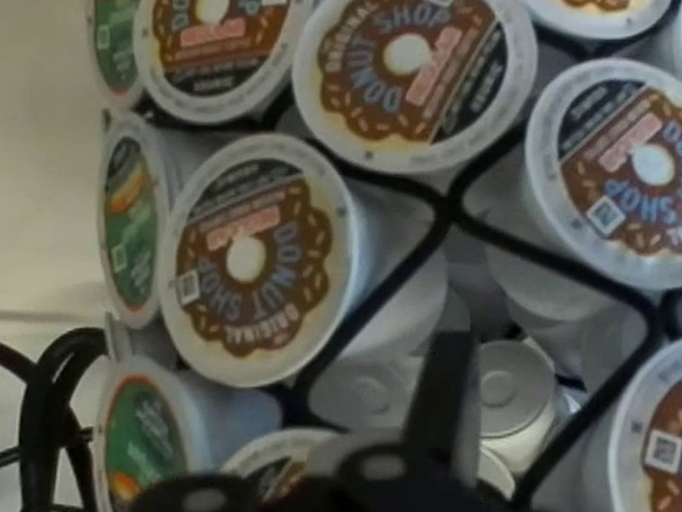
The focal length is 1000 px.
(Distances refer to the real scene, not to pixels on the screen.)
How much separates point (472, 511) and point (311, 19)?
12.3 cm

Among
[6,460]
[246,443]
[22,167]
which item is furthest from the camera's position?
[6,460]

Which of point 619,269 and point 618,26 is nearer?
point 619,269

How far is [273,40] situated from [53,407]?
0.290 meters

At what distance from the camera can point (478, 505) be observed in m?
0.106

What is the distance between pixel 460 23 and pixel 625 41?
0.113 feet

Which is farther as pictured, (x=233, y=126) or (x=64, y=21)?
(x=64, y=21)

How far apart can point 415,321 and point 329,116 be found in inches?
1.67

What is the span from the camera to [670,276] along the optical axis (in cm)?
17.6

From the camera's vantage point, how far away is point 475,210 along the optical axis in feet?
0.610

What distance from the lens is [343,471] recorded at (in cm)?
11.6

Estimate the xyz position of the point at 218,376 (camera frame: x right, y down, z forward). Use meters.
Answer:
(-0.022, 0.022, 0.193)

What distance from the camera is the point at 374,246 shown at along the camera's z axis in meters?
0.188

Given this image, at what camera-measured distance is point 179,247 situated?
0.678ft

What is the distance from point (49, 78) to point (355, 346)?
22.4 centimetres

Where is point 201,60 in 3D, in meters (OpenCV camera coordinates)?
(-0.028, -0.040, 0.217)

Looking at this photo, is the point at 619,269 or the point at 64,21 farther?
the point at 64,21

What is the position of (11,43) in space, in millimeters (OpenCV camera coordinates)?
(-103, -69, 354)

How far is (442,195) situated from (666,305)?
4.6 centimetres

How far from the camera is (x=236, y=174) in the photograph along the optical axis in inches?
7.99

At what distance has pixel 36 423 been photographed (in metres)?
0.445

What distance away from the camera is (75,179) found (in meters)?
0.427

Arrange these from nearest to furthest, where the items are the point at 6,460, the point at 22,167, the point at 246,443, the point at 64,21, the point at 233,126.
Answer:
the point at 246,443, the point at 233,126, the point at 64,21, the point at 22,167, the point at 6,460
